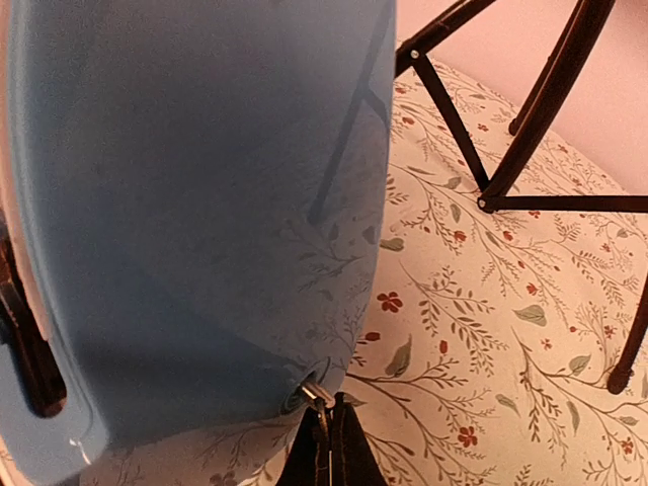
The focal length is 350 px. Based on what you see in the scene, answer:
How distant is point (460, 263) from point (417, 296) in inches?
2.01

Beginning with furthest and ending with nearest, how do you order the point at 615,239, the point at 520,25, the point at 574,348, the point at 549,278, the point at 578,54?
the point at 520,25, the point at 615,239, the point at 549,278, the point at 574,348, the point at 578,54

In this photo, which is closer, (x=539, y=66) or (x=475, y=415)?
(x=475, y=415)

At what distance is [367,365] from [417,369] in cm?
3.3

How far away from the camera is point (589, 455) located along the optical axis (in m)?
0.167

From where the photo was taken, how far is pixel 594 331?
0.760ft

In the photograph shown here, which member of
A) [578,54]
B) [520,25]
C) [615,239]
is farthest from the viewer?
[520,25]

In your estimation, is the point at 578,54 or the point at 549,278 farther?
the point at 549,278

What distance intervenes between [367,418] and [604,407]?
7.94 inches

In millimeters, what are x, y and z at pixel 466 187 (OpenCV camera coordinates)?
(137, -51, 314)

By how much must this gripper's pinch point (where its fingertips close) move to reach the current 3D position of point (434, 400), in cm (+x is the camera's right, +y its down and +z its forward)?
(6.6, 4.6, 9.7)

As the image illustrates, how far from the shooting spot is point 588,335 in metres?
0.229

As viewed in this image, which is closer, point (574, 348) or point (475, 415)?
point (475, 415)

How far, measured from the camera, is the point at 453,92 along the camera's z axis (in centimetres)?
44.1

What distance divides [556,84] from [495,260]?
0.488 feet

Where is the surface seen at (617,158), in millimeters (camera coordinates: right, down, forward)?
(443, -125, 383)

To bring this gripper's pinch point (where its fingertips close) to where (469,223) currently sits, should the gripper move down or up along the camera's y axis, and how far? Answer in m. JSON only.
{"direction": "up", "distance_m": 0.068}

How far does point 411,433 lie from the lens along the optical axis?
6.96 inches

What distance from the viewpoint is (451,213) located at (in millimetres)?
289

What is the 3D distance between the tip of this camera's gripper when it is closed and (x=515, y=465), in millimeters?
168

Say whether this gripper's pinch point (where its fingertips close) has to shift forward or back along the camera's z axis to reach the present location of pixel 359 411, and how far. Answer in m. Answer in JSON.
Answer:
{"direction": "forward", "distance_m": 0.089}

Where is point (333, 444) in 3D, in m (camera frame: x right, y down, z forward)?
(0.002, 0.050, 0.074)

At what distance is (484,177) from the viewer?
265mm

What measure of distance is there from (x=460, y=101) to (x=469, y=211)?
0.717 feet

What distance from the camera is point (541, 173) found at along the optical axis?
1.168 feet

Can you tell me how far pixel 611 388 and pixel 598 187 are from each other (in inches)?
11.66

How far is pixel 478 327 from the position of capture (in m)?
0.225
